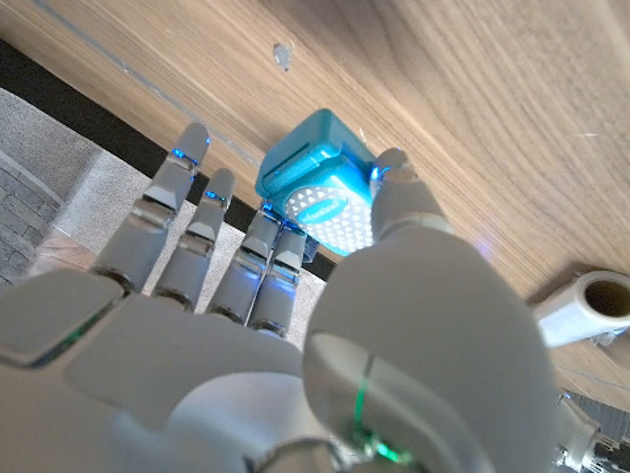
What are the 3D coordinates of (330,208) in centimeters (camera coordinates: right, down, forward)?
(0.6, -1.2, 14.1)

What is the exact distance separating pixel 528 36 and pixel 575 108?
5.2cm

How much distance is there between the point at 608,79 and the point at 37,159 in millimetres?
707

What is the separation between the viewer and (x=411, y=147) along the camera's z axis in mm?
268

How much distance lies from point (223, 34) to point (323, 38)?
0.093 meters

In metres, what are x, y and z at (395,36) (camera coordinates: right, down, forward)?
(0.046, -0.111, 0.187)

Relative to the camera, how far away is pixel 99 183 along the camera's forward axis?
0.494 meters

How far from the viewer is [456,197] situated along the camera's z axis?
0.305 meters

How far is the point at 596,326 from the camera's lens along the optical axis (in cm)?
30.8

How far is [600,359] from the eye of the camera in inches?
20.59

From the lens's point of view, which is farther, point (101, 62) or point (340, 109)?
point (101, 62)

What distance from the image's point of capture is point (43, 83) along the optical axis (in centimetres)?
48.8

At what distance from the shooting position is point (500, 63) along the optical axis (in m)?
0.179

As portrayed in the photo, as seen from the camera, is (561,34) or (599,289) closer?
(561,34)

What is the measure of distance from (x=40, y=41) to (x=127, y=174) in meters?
0.217

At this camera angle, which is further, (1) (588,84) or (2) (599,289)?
(2) (599,289)

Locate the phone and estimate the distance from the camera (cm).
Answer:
(314, 193), 13.6 cm

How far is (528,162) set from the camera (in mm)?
233
